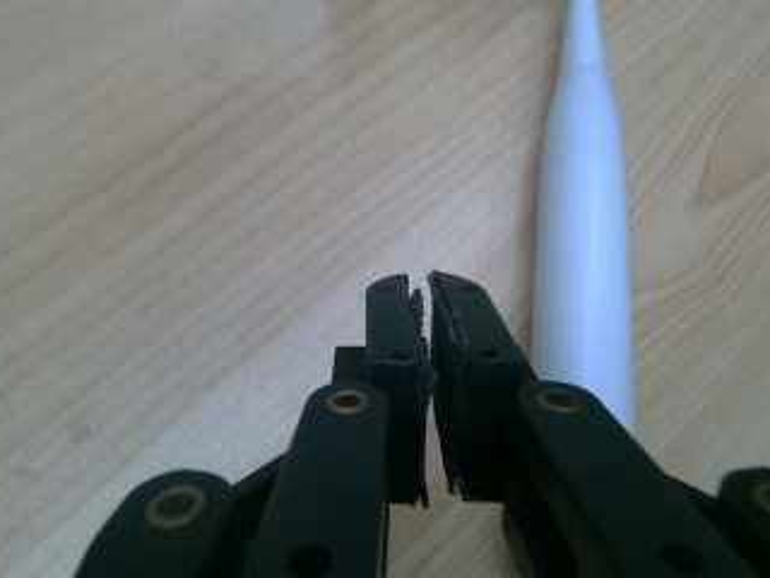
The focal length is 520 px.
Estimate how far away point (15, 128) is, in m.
0.173
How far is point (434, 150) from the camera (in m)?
0.172
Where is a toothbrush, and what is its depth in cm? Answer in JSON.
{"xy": [583, 355], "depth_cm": 13.6}
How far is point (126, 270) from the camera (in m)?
0.157
